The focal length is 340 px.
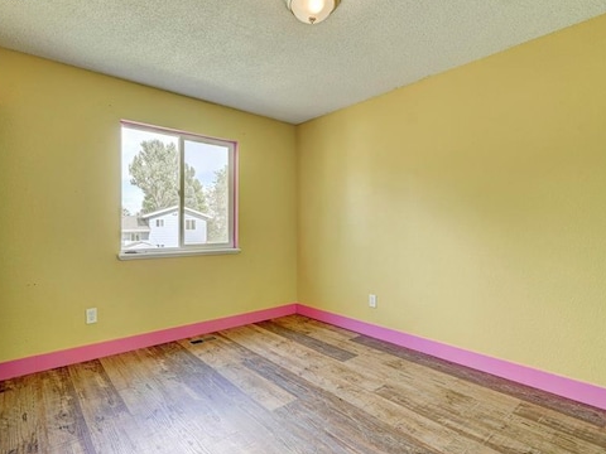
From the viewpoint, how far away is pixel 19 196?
7.89 feet

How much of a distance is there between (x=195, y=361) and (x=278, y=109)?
2.68m

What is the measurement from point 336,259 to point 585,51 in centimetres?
262

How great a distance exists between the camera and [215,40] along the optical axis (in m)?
2.32

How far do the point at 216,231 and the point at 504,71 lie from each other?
9.71 feet

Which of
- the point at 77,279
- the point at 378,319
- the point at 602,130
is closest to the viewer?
the point at 602,130

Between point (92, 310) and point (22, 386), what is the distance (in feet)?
2.17

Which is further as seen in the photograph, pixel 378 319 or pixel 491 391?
pixel 378 319

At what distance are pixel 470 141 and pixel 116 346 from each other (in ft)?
11.2

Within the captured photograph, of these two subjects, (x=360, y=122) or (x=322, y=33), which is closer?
(x=322, y=33)

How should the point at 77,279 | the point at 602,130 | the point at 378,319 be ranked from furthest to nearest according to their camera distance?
the point at 378,319 → the point at 77,279 → the point at 602,130

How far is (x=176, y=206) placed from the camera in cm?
333

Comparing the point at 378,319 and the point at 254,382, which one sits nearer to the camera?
the point at 254,382

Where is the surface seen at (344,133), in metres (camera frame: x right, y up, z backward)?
(0.44, 1.05, -3.75)

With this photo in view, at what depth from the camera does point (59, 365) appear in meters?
2.56

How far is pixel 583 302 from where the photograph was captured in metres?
2.28

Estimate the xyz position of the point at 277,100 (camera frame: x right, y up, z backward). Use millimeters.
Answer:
(-278, 1309, -3440)

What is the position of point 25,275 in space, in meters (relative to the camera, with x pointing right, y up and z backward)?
(-2.09, -0.37, -2.43)

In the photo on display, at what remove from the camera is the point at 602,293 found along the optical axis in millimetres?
2212

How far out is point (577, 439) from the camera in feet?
6.20

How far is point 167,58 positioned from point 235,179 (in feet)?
4.85

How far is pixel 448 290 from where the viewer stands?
2.90 metres

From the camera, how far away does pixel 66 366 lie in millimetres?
2577
